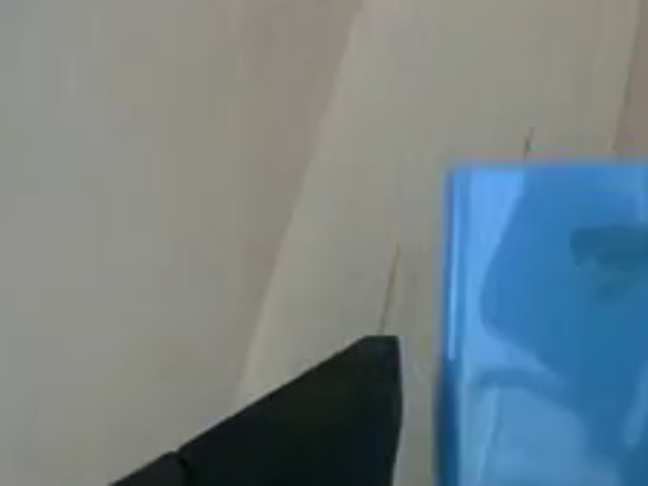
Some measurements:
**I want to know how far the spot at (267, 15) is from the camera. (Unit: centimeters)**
Somewhere near 16.2 centimeters.

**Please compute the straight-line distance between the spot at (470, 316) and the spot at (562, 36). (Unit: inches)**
Straight line: 2.5 inches.

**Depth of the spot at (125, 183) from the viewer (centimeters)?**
Looks like 15.6 centimeters.

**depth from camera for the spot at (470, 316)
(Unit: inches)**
About 4.3 inches from the camera.

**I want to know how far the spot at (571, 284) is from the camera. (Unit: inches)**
The spot at (571, 284) sits about 4.2 inches away.

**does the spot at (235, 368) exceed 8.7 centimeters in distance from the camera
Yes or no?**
Yes.

